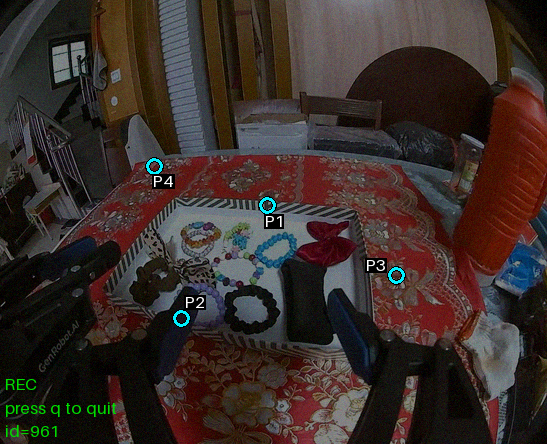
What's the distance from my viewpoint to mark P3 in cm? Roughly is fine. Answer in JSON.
{"answer_cm": 27}

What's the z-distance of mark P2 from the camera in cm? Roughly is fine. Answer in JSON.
{"answer_cm": 9}

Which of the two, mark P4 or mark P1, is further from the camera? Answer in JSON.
{"answer": "mark P4"}

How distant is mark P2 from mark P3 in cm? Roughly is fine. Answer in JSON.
{"answer_cm": 29}

